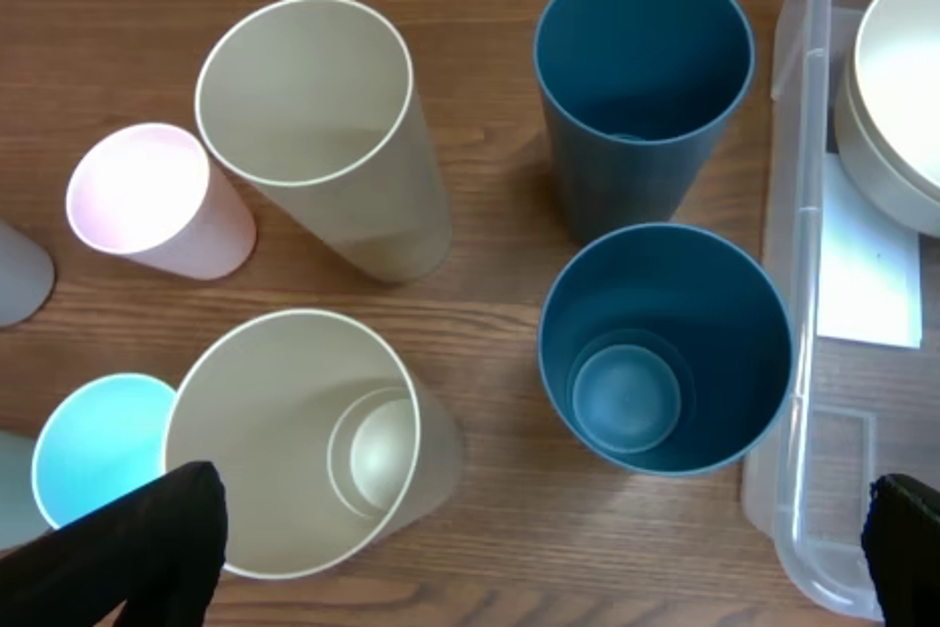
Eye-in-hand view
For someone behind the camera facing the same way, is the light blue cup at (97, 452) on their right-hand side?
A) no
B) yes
A)
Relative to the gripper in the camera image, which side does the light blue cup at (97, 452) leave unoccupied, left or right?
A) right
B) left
A)
